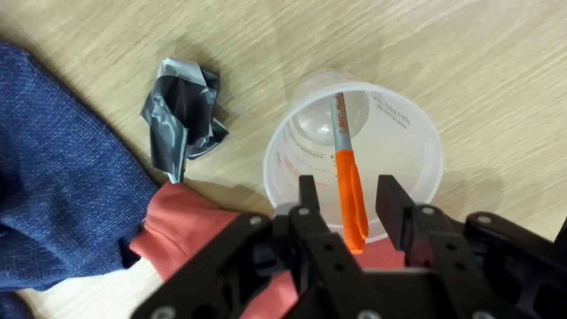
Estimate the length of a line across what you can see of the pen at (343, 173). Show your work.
Actual size ≈ 1.3 cm
Edge pixels: (336, 175), (357, 172)
Size in the image = √((357 − 336)² + (175 − 172)²) = 21 px
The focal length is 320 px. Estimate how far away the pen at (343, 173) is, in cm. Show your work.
Depth = focal length × actual size ÷ size in the image = 320 × 1.3 ÷ 21 = 19.8 cm
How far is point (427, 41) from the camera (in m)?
0.245
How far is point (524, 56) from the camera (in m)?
0.251
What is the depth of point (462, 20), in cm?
23.9
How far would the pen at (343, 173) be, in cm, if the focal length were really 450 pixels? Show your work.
Depth = focal length × actual size ÷ size in the image = 450 × 1.3 ÷ 21 = 27.9 cm
